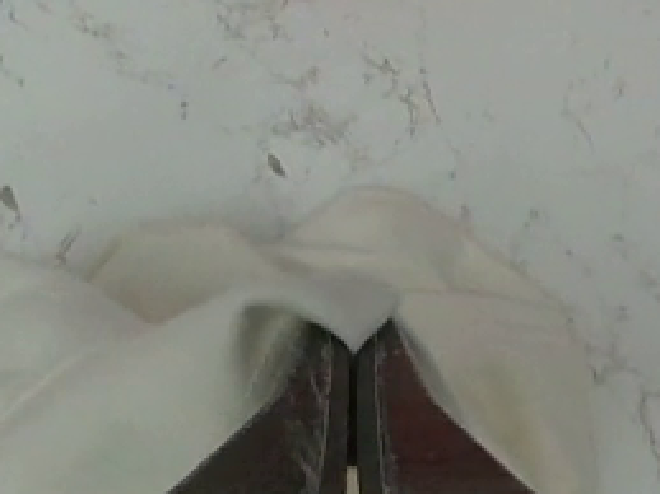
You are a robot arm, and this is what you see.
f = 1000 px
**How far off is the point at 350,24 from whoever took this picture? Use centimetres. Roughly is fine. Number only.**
49

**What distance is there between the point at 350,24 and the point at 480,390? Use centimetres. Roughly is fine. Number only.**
20

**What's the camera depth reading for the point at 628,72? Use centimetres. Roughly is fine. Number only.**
47

